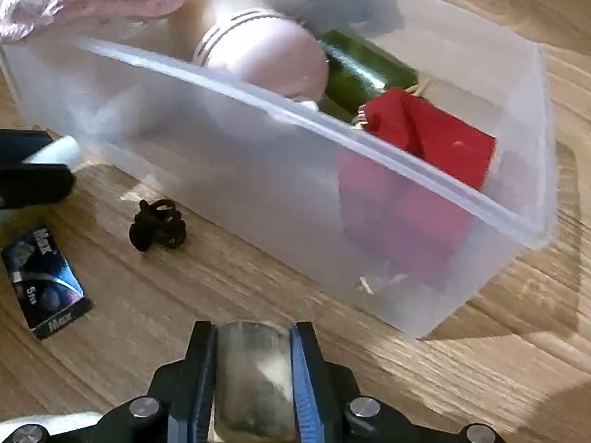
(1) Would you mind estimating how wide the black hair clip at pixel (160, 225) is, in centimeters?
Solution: 2.2
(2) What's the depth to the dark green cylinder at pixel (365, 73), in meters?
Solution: 0.176
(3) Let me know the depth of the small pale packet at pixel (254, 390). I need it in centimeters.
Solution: 10.8
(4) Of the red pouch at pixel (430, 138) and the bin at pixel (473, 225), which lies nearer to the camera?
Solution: bin
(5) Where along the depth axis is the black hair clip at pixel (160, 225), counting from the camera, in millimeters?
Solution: 149
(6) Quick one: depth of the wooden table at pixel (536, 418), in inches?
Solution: 4.3
